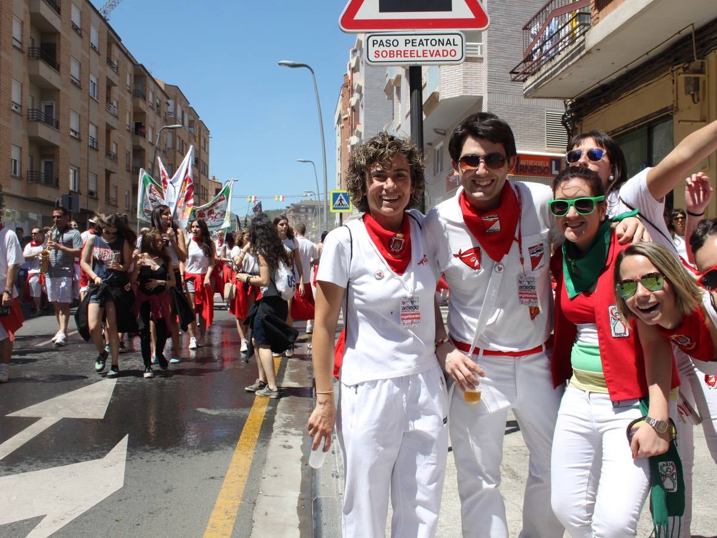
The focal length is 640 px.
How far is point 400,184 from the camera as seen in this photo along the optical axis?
2.63 meters

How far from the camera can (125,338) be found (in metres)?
10.5

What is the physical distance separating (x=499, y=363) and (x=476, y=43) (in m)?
16.3

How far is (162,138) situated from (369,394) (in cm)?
6087

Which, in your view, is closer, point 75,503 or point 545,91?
point 75,503

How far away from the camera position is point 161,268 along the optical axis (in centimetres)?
775

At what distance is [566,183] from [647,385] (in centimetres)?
82

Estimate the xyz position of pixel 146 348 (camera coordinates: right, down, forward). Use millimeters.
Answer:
(-2518, 948, 7563)

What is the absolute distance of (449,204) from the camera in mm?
2796

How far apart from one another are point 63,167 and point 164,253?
3067 centimetres

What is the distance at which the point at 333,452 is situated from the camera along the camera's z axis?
14.7 ft

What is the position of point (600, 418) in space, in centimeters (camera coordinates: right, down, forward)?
(89, 55, 237)

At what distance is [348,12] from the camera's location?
3.60 m

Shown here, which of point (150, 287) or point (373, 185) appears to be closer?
point (373, 185)

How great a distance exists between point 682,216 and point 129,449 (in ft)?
19.0

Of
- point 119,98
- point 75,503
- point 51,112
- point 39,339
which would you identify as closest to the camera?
point 75,503

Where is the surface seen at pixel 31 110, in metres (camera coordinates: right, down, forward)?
(-16.24, -7.89, 31.53)

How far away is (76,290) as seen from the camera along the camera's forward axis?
48.1 ft

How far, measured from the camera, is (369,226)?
2.65 meters

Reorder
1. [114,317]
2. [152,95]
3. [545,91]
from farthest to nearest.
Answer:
[152,95] → [545,91] → [114,317]

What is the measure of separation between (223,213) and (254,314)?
1417 centimetres

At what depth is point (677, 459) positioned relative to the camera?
2283 millimetres

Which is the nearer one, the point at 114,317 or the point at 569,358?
the point at 569,358
